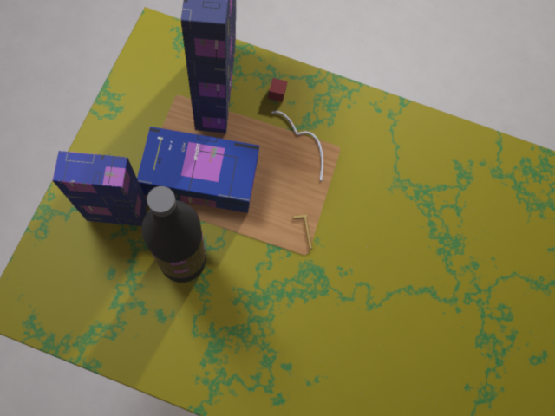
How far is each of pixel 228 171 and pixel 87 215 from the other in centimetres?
23.3

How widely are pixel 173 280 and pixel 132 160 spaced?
8.72 inches

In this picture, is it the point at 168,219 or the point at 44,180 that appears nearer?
the point at 168,219

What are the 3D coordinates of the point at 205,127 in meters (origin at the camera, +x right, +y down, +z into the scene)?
(-0.122, -0.137, 0.940)

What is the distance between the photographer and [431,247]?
0.925 m

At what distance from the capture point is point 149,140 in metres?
0.873

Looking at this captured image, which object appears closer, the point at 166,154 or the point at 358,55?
the point at 166,154

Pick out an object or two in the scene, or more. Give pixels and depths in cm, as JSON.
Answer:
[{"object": "bottle", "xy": [173, 236], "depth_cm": 66.7}, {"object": "box", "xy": [209, 59], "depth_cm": 74.1}, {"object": "cube", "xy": [277, 89], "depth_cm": 96.2}]

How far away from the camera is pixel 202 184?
33.78 inches

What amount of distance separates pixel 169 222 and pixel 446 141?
0.566 meters

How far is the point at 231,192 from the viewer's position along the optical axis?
858 mm

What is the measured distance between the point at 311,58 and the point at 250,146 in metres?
1.179

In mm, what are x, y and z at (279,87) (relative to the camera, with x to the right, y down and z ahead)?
(3, -209, 963)

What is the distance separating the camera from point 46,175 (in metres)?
1.754

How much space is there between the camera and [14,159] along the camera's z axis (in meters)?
1.761

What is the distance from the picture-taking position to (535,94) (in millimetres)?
1998

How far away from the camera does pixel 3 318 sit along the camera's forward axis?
0.831 metres
